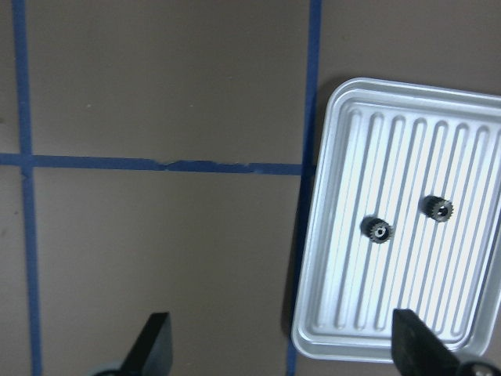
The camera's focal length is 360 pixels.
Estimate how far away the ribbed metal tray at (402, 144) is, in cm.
34.2
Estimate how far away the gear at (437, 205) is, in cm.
32.9
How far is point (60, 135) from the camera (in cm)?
30.5
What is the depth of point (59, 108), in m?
0.30
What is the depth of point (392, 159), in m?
0.33
